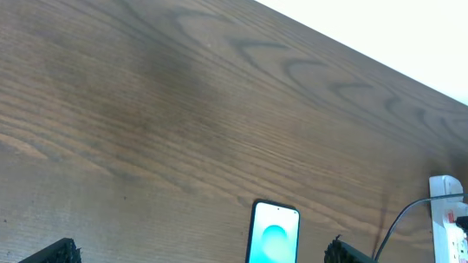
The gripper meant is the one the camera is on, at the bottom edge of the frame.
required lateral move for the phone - right
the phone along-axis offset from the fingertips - 21.9 centimeters
